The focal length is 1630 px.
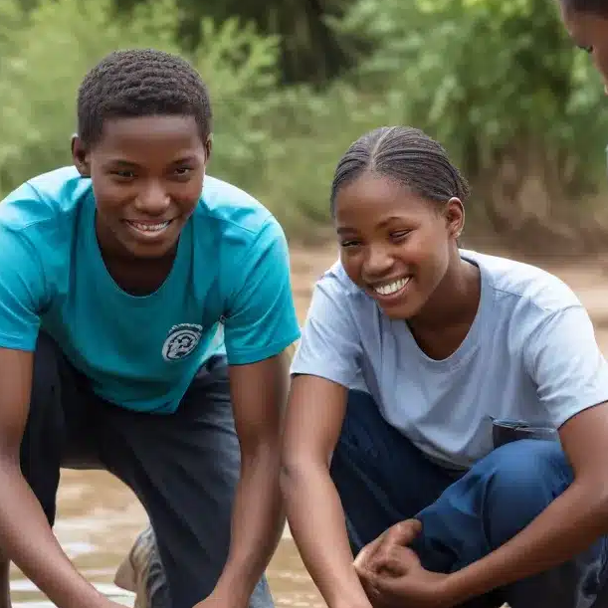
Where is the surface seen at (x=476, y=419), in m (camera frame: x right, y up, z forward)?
(0.33, -0.22, 3.12)

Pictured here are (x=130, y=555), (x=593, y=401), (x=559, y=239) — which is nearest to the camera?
(x=593, y=401)

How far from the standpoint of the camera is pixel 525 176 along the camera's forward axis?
15.2 m

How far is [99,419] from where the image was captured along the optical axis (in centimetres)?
352

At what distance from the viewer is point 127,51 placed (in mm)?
3181

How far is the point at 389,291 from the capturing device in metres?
2.99

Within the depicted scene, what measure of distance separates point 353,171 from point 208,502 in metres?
0.89

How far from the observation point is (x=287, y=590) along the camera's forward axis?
13.9 feet

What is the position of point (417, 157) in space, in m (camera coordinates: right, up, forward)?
(0.21, 0.27, 3.02)

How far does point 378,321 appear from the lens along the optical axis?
315 centimetres

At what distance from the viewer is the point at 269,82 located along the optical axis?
16.2 m

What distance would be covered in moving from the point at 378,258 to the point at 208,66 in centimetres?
1279

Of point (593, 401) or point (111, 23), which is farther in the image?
point (111, 23)

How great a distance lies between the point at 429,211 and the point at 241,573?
76 cm

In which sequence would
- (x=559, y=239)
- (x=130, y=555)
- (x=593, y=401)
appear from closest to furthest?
(x=593, y=401)
(x=130, y=555)
(x=559, y=239)

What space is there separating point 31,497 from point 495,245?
1230 centimetres

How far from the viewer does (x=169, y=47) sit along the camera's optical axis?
665 inches

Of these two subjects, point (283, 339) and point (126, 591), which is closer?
point (283, 339)

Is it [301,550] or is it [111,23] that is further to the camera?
[111,23]

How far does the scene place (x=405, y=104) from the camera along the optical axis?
14195 mm

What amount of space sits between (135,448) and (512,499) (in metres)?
0.94

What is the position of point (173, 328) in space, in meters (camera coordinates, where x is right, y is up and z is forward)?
(-0.26, -0.05, 3.27)

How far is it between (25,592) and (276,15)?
14785mm
